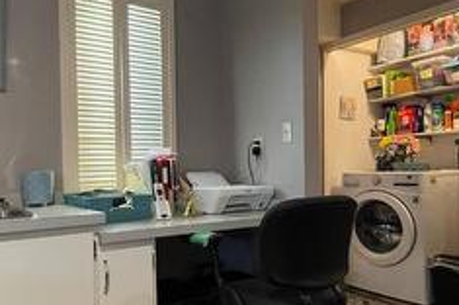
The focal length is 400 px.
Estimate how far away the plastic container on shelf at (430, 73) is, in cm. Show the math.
Edge pixels: (418, 88), (450, 58)
True size ≈ 35.1 cm
Size in pixels = √((450 − 418)² + (88 − 58)²) = 44 px
Distance from the camera = focal length × true size ÷ size in pixels = 400 × 35.1 ÷ 44 = 319.1 cm
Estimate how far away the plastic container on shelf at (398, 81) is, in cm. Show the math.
Edge pixels: (383, 83), (416, 83)
True size ≈ 28.0 cm
Size in pixels = 416 − 383 = 33 px
Distance from the camera = focal length × true size ÷ size in pixels = 400 × 28.0 ÷ 33 = 339.4 cm
